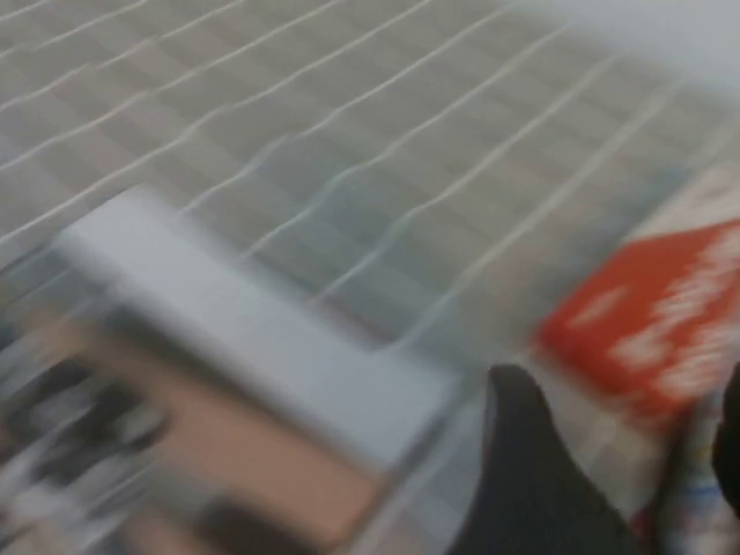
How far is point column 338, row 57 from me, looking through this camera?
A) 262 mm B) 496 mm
B
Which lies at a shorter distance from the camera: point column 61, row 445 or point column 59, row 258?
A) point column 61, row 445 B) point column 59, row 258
A
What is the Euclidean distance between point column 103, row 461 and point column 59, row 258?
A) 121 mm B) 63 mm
A
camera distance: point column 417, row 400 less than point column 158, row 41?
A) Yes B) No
A
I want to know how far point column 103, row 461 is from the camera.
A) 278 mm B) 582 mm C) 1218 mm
A
